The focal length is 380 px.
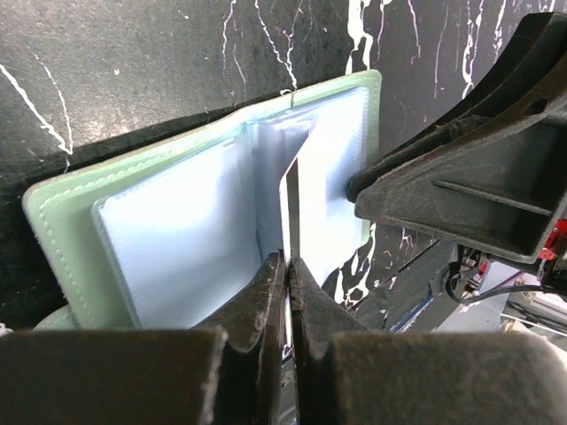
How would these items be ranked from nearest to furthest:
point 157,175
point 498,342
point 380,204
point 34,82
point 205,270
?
point 498,342
point 34,82
point 157,175
point 205,270
point 380,204

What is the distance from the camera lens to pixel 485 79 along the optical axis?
0.18 meters

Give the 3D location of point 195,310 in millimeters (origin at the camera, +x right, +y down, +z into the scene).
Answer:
(-33, 37, 146)

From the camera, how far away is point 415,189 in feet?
0.54

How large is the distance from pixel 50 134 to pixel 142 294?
54mm

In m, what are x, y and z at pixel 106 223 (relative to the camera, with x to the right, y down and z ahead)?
(-0.051, 0.003, 0.111)

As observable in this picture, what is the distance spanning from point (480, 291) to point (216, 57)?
425 millimetres

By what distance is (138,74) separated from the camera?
115 mm

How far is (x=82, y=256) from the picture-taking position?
11.3cm

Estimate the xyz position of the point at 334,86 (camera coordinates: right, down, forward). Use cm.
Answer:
(2.3, -5.7, 17.4)

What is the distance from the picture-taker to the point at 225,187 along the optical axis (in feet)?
0.46

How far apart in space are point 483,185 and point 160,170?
5.17 inches

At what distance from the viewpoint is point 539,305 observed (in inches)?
26.10

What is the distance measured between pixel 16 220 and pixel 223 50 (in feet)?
0.27

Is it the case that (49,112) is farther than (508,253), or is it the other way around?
(508,253)

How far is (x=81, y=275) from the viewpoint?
0.11 meters

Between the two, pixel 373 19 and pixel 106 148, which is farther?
pixel 373 19

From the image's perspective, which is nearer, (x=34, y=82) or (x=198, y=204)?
(x=34, y=82)

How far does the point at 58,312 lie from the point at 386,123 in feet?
0.60

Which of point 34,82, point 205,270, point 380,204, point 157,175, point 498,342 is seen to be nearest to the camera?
point 498,342

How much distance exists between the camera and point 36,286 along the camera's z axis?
113 mm

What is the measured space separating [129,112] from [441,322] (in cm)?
41.8

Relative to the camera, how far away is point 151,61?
0.381 feet

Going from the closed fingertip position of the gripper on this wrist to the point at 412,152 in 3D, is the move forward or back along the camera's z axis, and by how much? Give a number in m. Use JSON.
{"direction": "forward", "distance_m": 0.032}

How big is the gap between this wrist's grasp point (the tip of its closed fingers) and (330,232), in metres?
0.05

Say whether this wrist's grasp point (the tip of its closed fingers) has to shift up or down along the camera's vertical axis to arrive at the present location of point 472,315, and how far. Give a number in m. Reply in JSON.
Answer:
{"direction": "down", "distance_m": 0.127}

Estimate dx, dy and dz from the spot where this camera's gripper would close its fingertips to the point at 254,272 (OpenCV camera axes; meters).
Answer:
(-0.013, 0.007, 0.016)
